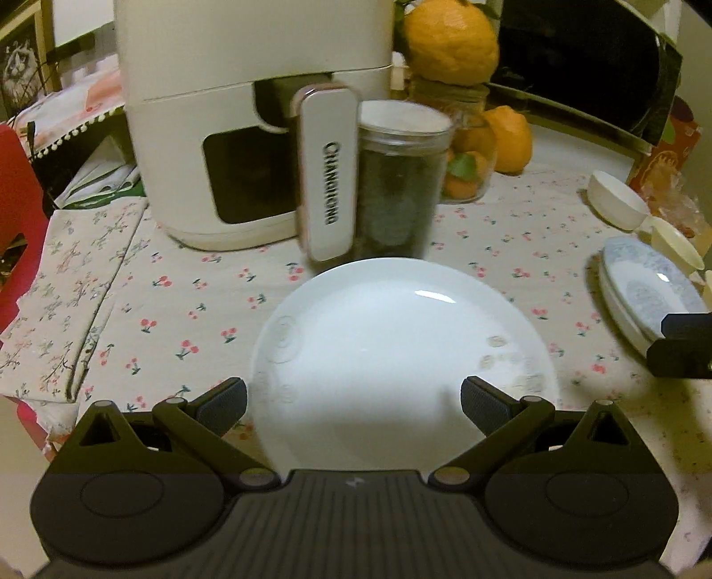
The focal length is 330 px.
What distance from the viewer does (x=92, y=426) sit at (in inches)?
2.58

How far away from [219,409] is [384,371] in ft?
0.36

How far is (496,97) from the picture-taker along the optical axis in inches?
16.69

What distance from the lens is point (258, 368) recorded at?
167 millimetres

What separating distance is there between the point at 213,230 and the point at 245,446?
16.2 centimetres

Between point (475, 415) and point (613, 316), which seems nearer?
point (475, 415)

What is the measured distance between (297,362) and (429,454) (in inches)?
3.58

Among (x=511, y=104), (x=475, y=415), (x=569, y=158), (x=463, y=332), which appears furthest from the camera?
(x=569, y=158)

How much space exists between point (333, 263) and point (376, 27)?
7.32 inches

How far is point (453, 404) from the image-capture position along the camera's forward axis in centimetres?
18.1

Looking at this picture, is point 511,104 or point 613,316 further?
point 511,104

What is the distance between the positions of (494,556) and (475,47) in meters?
0.32

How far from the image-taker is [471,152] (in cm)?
31.9

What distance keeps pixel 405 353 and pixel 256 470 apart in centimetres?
15.0

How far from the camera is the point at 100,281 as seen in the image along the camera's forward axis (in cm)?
27.6

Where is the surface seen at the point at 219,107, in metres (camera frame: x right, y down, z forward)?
(-0.082, -0.120, 0.166)

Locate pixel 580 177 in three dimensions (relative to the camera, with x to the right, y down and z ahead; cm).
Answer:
(41.5, -23.0, 46.7)

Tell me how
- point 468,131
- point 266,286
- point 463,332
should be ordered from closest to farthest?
1. point 463,332
2. point 266,286
3. point 468,131

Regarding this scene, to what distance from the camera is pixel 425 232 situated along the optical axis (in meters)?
0.23

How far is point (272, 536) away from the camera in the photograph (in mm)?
43

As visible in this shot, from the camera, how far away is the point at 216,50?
140mm

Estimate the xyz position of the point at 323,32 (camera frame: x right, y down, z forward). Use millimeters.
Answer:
(-19, -170, 157)

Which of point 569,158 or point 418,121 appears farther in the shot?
point 569,158
